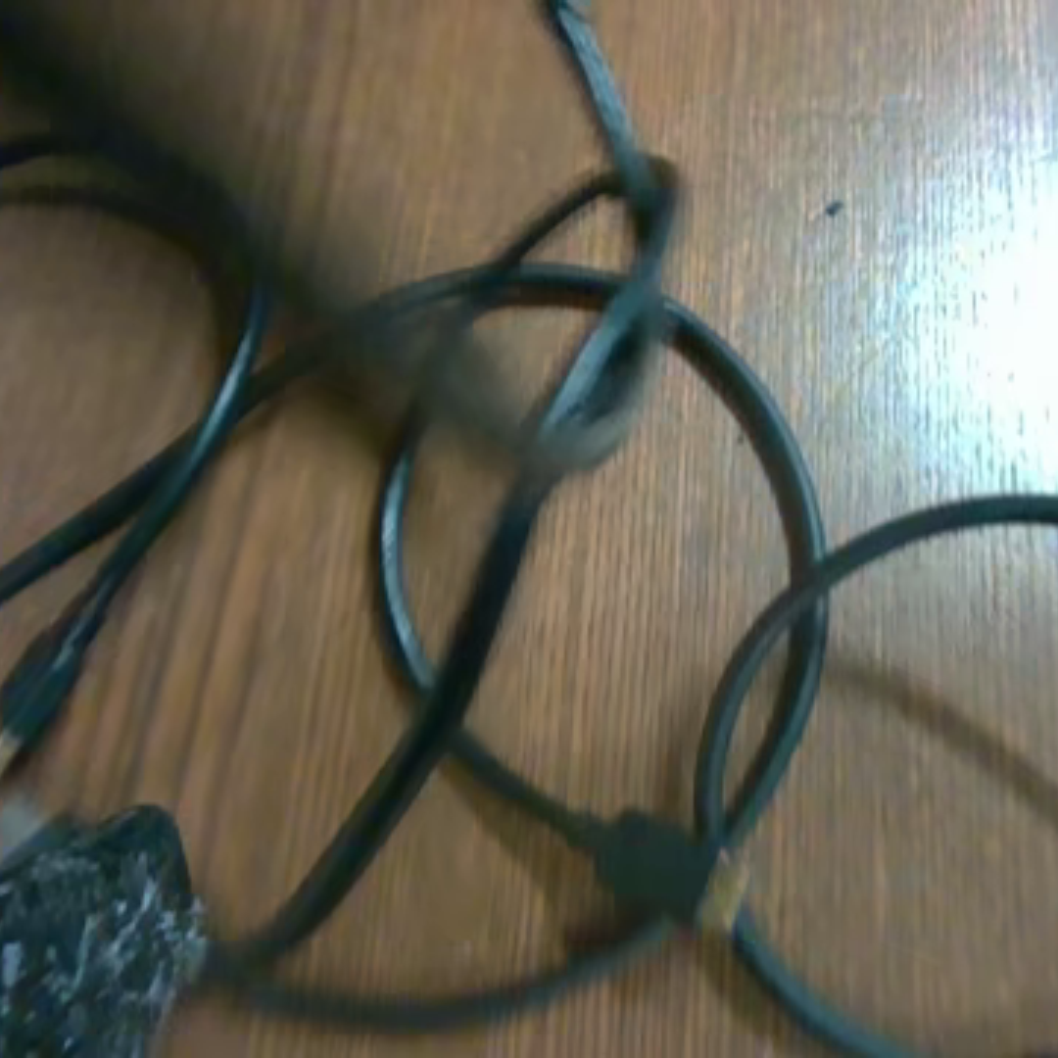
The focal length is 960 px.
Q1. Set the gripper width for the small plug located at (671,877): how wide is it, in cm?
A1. 1.7 centimetres

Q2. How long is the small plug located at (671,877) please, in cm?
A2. 3.1 centimetres

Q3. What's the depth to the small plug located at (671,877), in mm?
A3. 186 millimetres

